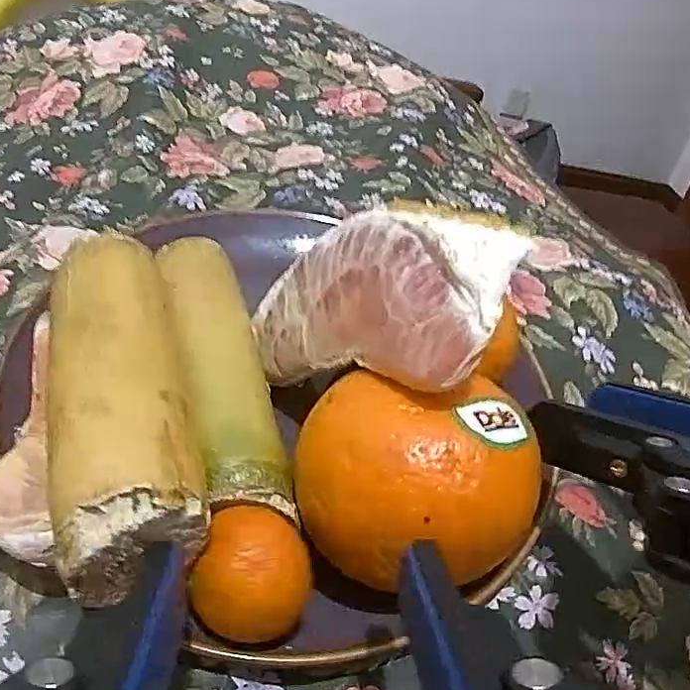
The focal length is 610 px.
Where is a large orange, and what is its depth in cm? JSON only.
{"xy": [391, 464], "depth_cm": 13.7}
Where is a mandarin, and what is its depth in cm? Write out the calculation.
Position in the image: (253, 571)
Edges: (230, 639), (275, 511)
Size in pixels = sqrt((275 - 230)^2 + (639 - 511)^2) = 136 px
True size ≈ 3.3 cm
Distance from the camera = focal length * true size / size in pixels = 610 * 3.3 / 136 = 14.8 cm
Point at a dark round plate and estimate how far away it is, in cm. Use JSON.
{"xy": [346, 630], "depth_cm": 15.5}
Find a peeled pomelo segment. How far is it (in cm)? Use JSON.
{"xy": [396, 293], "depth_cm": 15.1}
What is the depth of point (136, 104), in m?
0.393
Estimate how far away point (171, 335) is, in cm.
16.1
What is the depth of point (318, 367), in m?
0.185
